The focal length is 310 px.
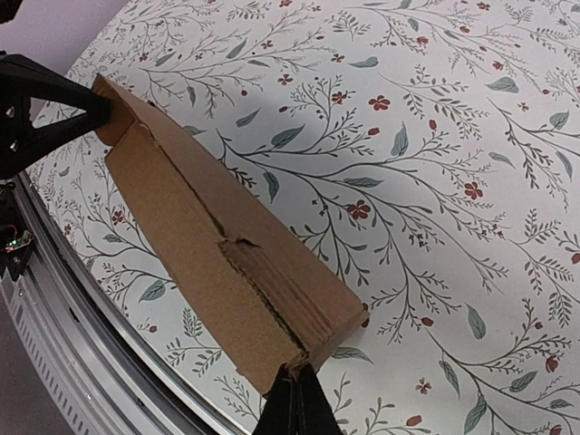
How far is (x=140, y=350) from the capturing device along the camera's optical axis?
23.4cm

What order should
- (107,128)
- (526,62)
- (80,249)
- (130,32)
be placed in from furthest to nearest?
(130,32), (80,249), (526,62), (107,128)

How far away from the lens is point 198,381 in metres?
0.211

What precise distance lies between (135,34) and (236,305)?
0.481 m

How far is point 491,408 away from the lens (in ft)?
0.499

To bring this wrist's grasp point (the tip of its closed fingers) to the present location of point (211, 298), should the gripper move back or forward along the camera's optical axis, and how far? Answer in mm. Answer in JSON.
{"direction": "forward", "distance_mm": 41}

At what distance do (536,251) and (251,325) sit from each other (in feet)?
0.660

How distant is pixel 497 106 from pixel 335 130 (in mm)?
146

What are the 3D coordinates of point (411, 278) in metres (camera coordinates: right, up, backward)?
(0.082, -0.043, -0.196)

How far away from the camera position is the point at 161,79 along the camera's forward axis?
330 mm

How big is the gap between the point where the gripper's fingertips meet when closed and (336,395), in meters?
0.119

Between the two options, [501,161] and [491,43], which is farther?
[491,43]

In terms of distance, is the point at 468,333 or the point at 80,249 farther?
the point at 80,249

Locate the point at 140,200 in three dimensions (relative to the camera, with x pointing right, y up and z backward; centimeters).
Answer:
(-8.6, 0.8, -16.3)

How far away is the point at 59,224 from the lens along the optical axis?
31.0 cm

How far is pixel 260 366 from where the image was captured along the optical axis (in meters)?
0.121

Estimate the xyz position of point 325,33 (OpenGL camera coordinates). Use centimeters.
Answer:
(3.6, 18.8, -28.2)

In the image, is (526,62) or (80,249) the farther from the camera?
(80,249)

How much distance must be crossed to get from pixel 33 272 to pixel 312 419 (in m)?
0.419

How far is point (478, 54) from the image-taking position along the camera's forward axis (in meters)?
0.230

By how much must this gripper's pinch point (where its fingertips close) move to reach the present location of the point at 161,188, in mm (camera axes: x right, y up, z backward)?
(-71, 68, -64)

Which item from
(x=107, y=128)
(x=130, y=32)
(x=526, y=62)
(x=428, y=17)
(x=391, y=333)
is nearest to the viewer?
(x=107, y=128)

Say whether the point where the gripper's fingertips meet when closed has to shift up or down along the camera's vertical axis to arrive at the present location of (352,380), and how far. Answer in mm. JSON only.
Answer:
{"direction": "down", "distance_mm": 58}

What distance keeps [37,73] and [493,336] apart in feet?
1.070

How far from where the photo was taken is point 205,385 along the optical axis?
20.9 centimetres

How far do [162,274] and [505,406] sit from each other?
11.35 inches

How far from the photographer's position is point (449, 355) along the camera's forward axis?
17.3cm
